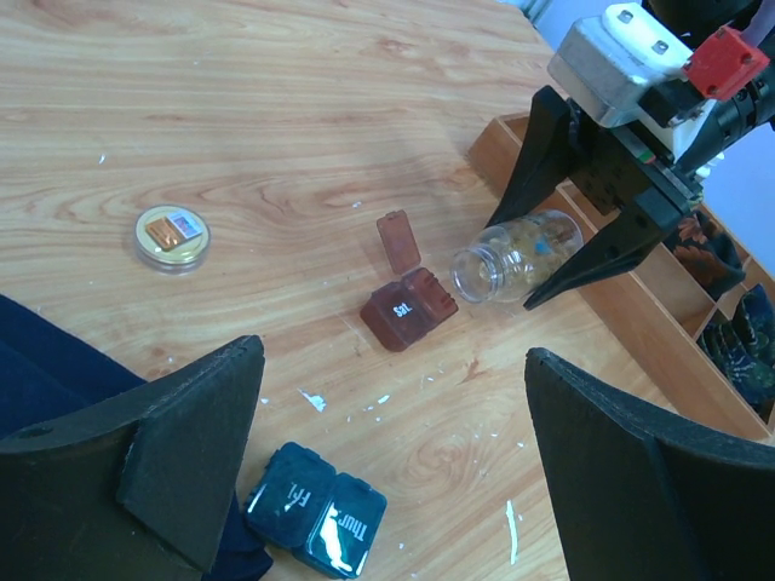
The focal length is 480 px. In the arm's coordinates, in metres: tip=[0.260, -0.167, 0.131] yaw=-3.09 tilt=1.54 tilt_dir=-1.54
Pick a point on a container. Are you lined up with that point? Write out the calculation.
Container: at (515, 254)
Spot straight below the gripper: (303, 449)
Error right in the picture ≈ 0.101 m
Error up in the picture ≈ 0.121 m
Picture right, in the arm's axes = (cos(yaw), sin(yaw)) = (cos(-3.09), sin(-3.09)) = (-0.999, -0.052)
Picture up, in the arm's axes = (-sin(yaw), cos(yaw)) = (0.052, -0.999)
Move = error right · picture right + error up · picture up = 0.101 · (-0.999, -0.052) + 0.121 · (0.052, -0.999) = (-0.095, -0.126) m
New position = tip + move = (0.260, -0.167) + (-0.095, -0.126) = (0.165, -0.293) m
Distance to move = √((-0.095)² + (-0.126)²) = 0.158 m
Lined up (within 0.02 m)? 0.158 ≥ 0.02, so no
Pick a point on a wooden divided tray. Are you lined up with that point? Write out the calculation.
Wooden divided tray: at (655, 308)
Spot straight below the gripper: (303, 449)
Error right in the picture ≈ 0.270 m
Error up in the picture ≈ 0.155 m
Picture right, in the arm's axes = (cos(yaw), sin(yaw)) = (cos(-3.09), sin(-3.09)) = (-0.999, -0.052)
Picture up, in the arm's axes = (-sin(yaw), cos(yaw)) = (0.052, -0.999)
Move = error right · picture right + error up · picture up = 0.270 · (-0.999, -0.052) + 0.155 · (0.052, -0.999) = (-0.262, -0.169) m
New position = tip + move = (0.260, -0.167) + (-0.262, -0.169) = (-0.002, -0.336) m
Distance to move = √((-0.262)² + (-0.169)²) = 0.312 m
Lined up (within 0.02 m)? 0.312 ≥ 0.02, so no
